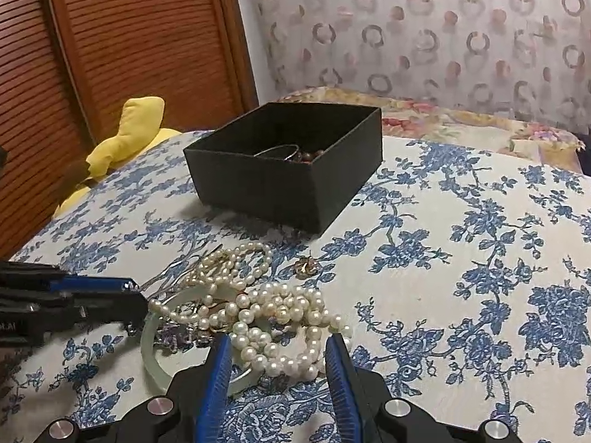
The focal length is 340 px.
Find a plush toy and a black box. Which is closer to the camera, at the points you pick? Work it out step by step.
Plush toy: at (139, 130), depth ≈ 66.6 cm
Black box: at (305, 197), depth ≈ 22.0 cm
Compare the depths: 22.0 < 66.6
Closer: black box
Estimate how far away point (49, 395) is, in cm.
16.7
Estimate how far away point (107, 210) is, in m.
0.346
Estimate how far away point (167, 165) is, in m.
0.405
